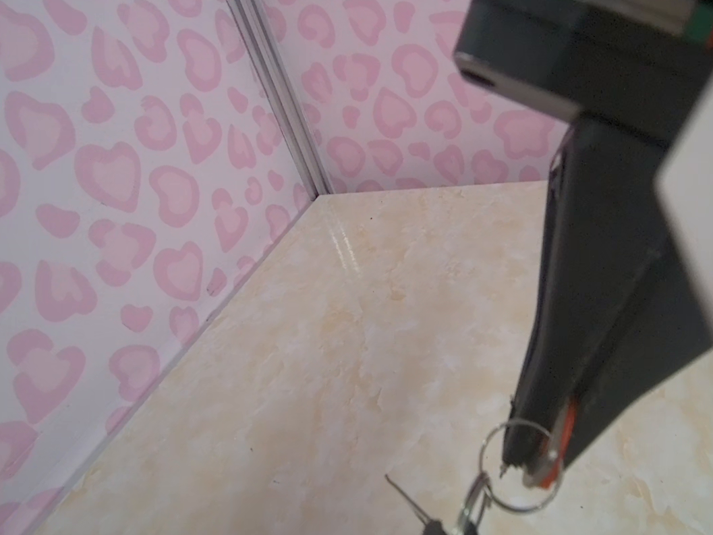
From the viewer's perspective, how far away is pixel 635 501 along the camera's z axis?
27.4 cm

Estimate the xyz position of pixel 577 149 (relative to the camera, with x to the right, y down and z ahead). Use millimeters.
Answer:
(39, -19, 74)

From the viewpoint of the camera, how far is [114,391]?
0.561 metres

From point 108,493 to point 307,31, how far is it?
0.599 m

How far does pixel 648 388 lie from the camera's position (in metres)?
0.083

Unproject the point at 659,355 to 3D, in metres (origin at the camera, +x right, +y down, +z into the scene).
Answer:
(0.059, 0.016, 0.079)

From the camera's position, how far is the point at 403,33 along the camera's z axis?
0.653m

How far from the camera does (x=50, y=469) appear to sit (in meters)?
0.508

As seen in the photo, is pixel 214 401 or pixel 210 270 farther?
pixel 210 270

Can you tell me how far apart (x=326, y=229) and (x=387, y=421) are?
36.9cm

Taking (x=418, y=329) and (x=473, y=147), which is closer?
(x=418, y=329)

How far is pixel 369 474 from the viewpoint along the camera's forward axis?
0.371 meters

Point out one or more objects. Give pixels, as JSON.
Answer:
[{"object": "key", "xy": [476, 501]}]

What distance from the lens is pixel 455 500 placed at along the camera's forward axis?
1.068 feet

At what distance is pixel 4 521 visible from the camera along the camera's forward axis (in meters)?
0.475

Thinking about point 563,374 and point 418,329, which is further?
point 418,329

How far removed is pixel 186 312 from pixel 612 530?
540 mm

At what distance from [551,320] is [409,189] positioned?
655mm
